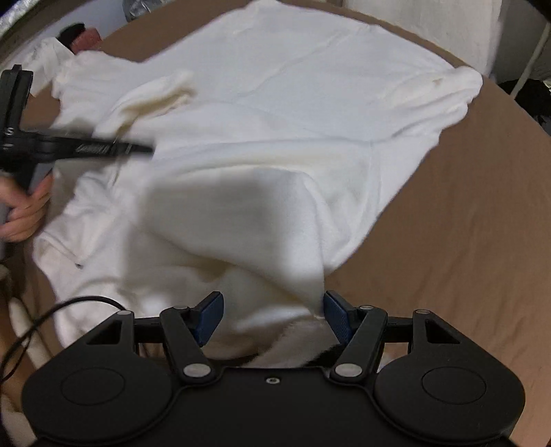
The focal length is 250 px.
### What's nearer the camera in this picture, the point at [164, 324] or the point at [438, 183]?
the point at [164, 324]

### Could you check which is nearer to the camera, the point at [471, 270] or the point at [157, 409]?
the point at [157, 409]

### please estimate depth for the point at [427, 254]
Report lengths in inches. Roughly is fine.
9in

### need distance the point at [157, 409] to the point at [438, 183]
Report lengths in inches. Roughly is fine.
13in

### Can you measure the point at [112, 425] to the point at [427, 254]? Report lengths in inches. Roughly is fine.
11in

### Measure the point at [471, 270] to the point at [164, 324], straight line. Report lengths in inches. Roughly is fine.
12in

